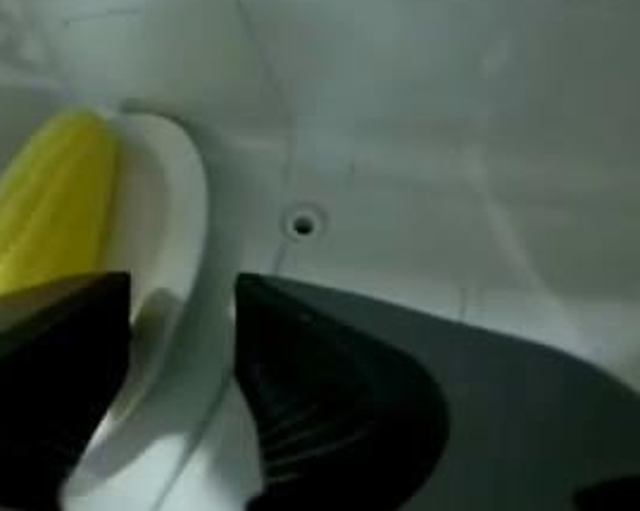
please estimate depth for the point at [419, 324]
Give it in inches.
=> Somewhere near 3.5 in.
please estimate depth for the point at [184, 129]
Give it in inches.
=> Somewhere near 6.4 in.
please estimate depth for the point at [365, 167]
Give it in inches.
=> Somewhere near 6.0 in.
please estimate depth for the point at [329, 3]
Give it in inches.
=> Somewhere near 3.9 in.
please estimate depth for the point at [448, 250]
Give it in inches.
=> Somewhere near 5.4 in.
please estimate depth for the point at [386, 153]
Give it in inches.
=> Somewhere near 5.8 in.
